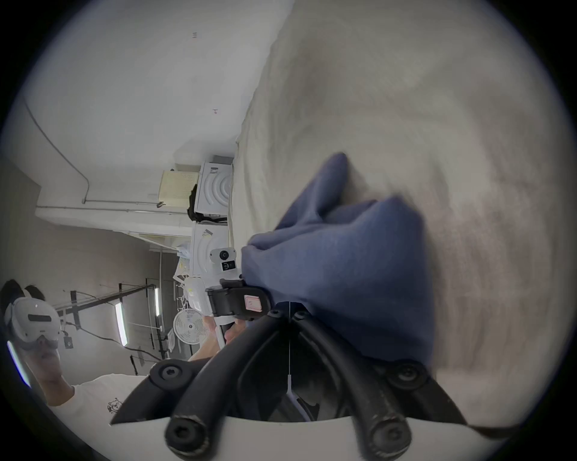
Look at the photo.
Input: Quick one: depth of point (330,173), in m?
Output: approximately 0.124 m
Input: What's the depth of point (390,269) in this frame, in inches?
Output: approximately 2.9 in
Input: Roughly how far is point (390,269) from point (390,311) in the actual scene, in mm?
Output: approximately 23 mm
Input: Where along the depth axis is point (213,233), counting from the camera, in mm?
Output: approximately 1437 mm
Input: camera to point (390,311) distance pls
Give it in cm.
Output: approximately 7.2 cm
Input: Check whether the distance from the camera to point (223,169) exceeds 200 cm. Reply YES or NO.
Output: NO
